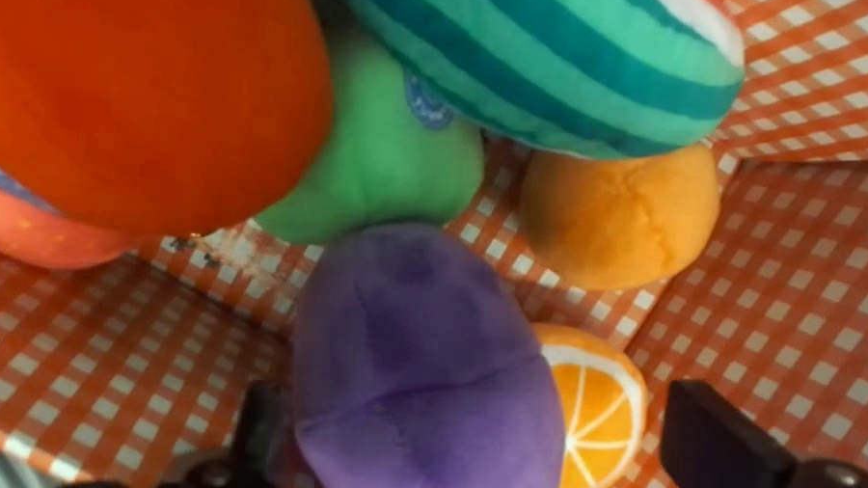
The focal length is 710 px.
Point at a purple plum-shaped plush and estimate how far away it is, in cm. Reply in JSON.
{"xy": [428, 378], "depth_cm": 14.3}
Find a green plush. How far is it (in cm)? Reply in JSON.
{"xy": [379, 146], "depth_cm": 17.0}
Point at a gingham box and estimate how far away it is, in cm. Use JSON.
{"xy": [822, 282], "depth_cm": 20.1}
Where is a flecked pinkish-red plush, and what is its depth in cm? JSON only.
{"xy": [27, 230], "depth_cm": 17.9}
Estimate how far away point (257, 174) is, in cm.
13.4
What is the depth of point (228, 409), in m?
0.19
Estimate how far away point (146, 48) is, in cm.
11.2
